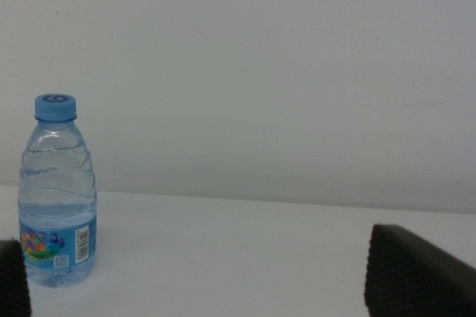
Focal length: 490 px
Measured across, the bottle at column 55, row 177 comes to 6.6 centimeters.
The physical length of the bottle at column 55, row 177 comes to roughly 16.7 centimeters.
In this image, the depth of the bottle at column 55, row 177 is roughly 41.6 centimeters.
